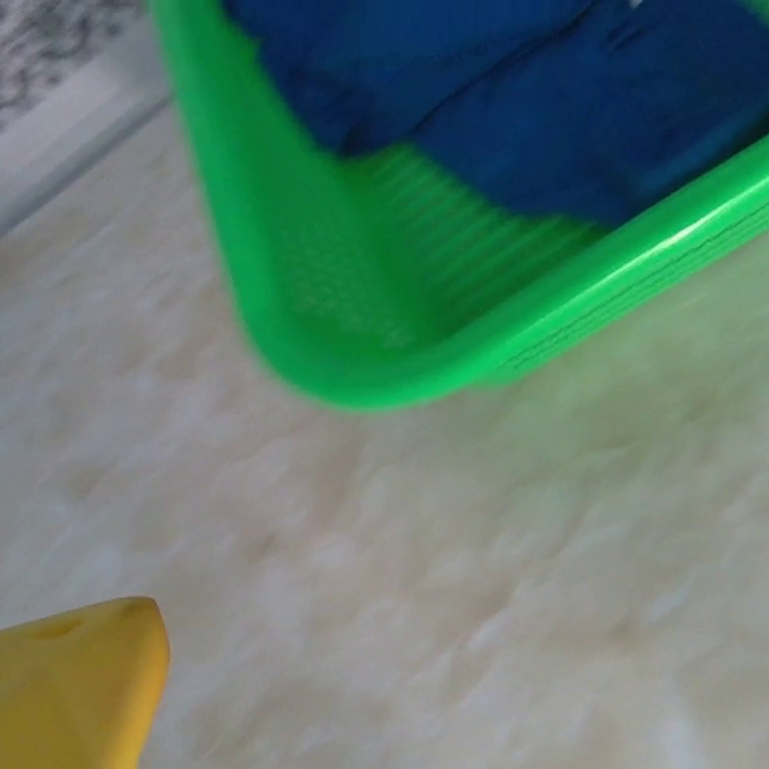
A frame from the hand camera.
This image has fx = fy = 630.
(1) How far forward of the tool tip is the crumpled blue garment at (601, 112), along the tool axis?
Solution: 23.5 centimeters
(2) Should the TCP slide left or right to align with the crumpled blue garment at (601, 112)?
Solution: Right
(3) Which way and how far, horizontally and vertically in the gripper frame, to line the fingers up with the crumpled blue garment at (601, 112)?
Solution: 5.7 centimeters right, 6.3 centimeters up
